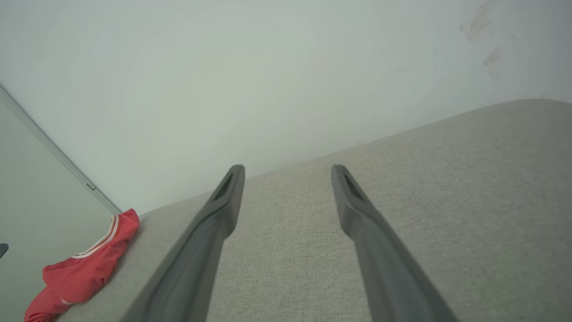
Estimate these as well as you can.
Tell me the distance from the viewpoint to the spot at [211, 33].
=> 555 mm from the camera.
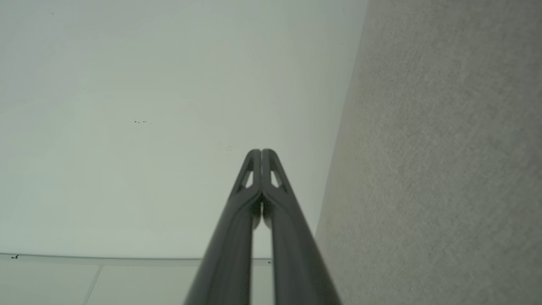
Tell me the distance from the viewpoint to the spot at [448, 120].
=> 179 mm from the camera.
